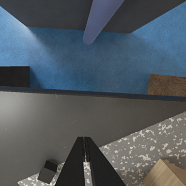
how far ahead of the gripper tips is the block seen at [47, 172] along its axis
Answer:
44 millimeters.
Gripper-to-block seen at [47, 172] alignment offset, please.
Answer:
49 millimeters left; 86 millimeters down.
